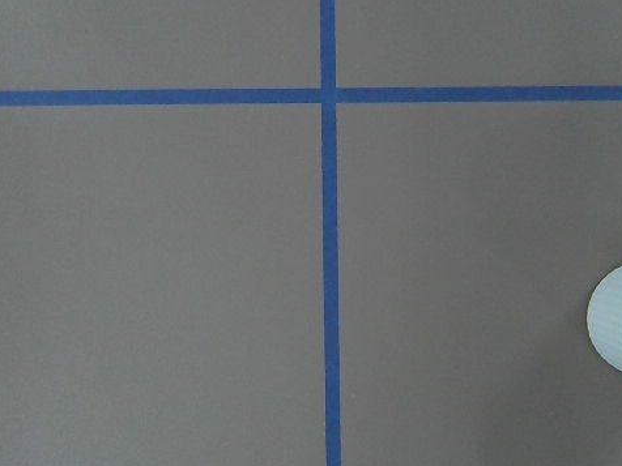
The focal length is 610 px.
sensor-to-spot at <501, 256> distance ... 39.8 cm
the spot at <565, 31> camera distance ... 39.9 cm
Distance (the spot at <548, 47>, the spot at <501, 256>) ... 14.0 cm
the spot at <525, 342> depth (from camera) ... 39.8 cm
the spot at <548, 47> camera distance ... 39.9 cm
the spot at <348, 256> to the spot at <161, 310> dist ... 12.8 cm
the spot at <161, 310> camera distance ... 40.0 cm
